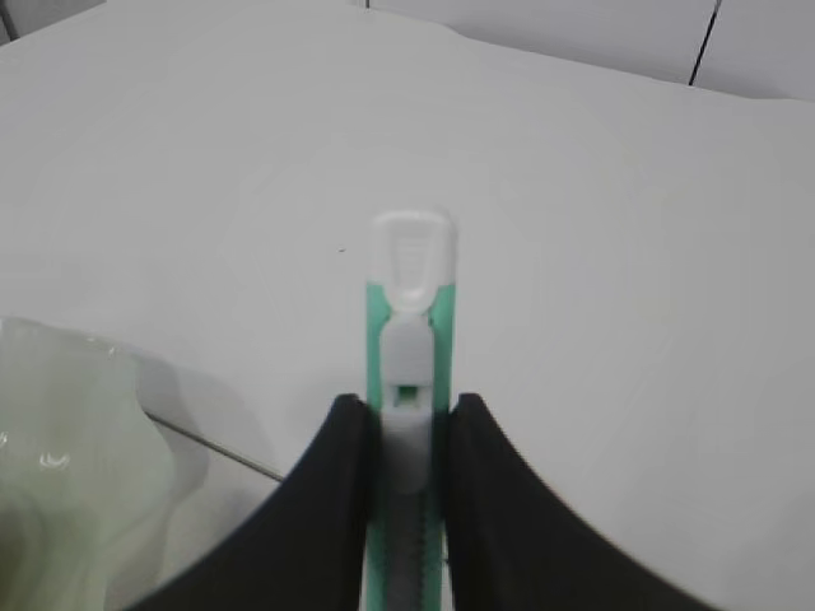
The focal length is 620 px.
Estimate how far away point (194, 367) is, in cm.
37.3
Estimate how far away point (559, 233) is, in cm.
46.5
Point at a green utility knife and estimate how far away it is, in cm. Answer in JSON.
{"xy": [411, 283], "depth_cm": 10.6}
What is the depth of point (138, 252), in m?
0.449
